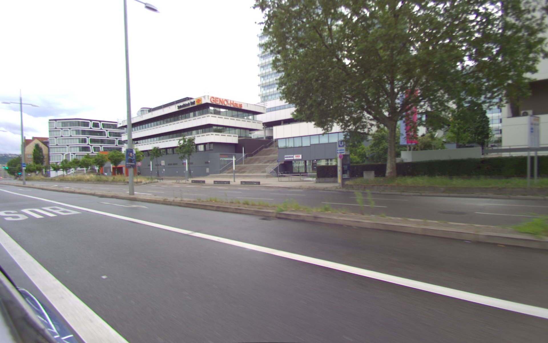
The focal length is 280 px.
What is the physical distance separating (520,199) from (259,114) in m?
64.3

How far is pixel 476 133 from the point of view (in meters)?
55.7

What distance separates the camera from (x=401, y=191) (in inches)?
708

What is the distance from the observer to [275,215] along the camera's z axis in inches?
356

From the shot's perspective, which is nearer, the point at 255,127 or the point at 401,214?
the point at 401,214

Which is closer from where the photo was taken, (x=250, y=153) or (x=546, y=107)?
(x=546, y=107)

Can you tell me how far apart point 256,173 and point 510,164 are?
4030 centimetres

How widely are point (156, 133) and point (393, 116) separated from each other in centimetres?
7031

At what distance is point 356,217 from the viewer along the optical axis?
822 cm

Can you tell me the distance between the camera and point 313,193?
20.5 meters

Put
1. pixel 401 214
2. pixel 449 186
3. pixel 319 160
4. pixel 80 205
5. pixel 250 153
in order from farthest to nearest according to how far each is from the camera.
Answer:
pixel 250 153
pixel 319 160
pixel 449 186
pixel 80 205
pixel 401 214

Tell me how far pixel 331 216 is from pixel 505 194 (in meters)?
11.9

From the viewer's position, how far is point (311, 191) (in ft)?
77.8

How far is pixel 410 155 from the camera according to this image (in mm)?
25673

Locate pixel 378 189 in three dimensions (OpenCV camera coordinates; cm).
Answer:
(732, 127, 1919)

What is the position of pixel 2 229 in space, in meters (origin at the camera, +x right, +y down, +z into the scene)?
(-7.90, 1.70, 8.41)

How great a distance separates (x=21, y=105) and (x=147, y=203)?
45.2 metres

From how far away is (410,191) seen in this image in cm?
1760

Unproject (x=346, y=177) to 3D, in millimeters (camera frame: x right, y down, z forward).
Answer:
(6147, 575, 22709)

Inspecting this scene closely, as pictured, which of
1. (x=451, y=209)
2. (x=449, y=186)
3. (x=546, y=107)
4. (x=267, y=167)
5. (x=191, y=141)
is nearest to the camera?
(x=451, y=209)

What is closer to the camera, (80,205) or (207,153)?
(80,205)

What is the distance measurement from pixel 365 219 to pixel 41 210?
13979 millimetres

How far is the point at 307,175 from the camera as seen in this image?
5205 centimetres
